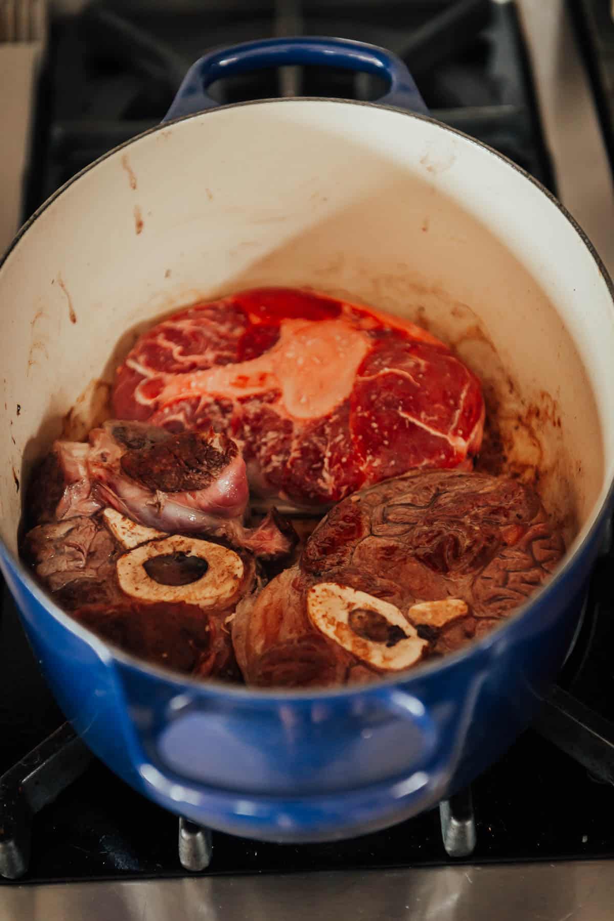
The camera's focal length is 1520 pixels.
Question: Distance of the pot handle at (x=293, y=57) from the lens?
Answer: Roughly 59.1 centimetres.

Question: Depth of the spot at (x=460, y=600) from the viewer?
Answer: Roughly 50.7 centimetres.

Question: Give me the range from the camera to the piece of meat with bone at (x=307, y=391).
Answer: Roughly 59.1 centimetres.

